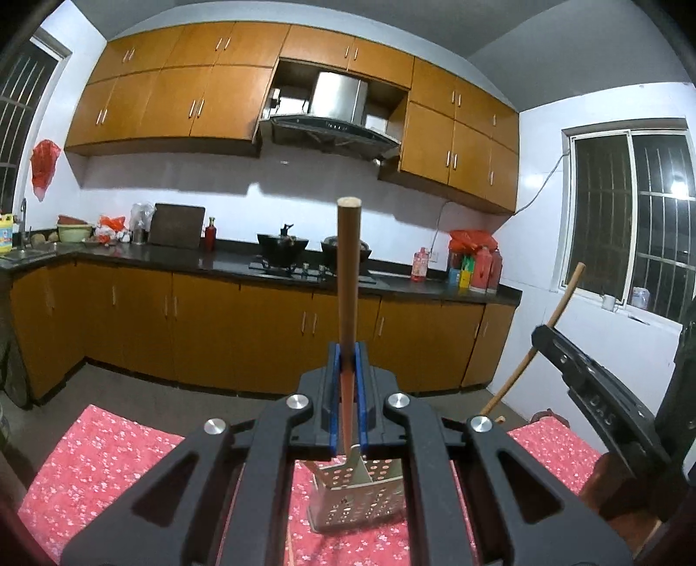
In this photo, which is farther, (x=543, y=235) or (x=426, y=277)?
(x=426, y=277)

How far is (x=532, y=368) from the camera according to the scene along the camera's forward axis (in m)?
1.531

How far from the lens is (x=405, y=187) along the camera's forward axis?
197.5 centimetres

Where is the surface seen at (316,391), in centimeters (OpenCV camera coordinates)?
(-1.1, 3.7, 8.6)

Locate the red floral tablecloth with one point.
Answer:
[109,456]

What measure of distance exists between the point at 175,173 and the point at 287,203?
0.898m

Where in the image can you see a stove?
(290,271)

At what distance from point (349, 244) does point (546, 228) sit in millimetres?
2124

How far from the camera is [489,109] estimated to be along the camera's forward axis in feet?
5.295

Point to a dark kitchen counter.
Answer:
[217,262]

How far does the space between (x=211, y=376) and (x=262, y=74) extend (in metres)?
1.842

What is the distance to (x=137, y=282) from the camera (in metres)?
1.116

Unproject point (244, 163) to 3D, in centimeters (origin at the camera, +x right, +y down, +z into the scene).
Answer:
(-72.7, -85.1, 165.5)

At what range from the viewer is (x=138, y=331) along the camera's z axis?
1.162 meters

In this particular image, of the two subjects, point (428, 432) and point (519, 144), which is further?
point (519, 144)

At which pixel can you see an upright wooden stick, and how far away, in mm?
[349,262], 83 mm

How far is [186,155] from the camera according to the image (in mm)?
1528

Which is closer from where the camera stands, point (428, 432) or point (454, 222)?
point (428, 432)

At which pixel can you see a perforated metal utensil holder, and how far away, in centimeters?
(369, 495), 24.7 centimeters

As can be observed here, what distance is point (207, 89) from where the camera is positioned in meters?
1.145

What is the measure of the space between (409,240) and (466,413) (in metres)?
1.385

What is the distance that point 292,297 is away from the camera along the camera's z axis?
4.446ft
